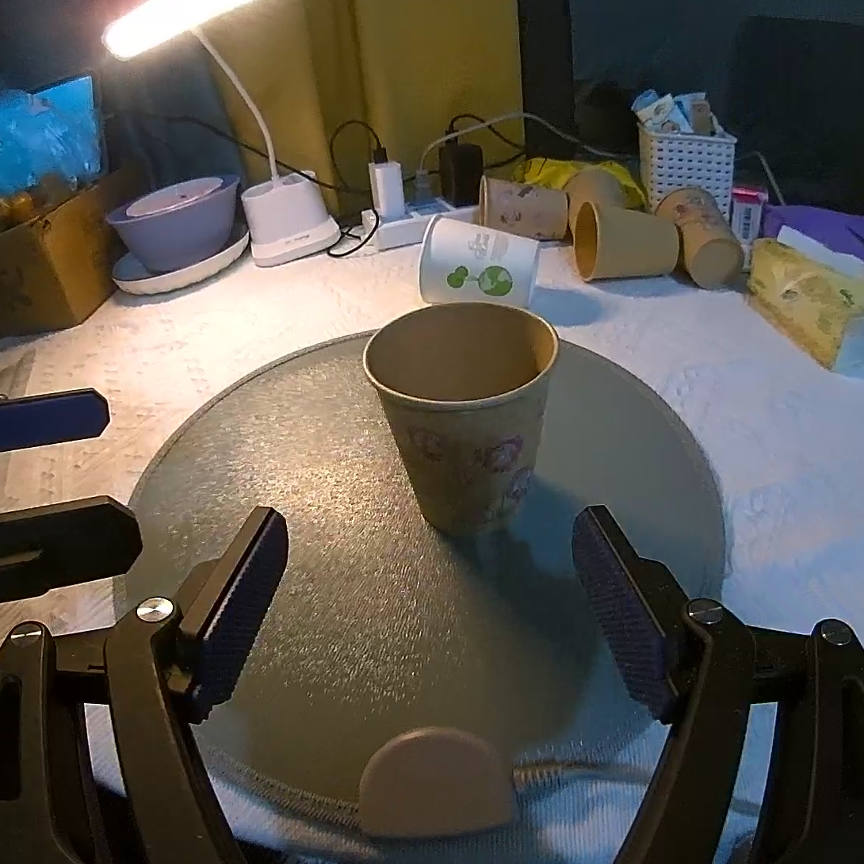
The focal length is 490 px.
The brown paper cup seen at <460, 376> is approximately 0.061 m in width.
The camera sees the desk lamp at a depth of 0.529 m.
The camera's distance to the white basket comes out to 0.429 m.
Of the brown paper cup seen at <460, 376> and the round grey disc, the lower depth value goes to the round grey disc.
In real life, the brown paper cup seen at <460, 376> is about 0.092 m long.
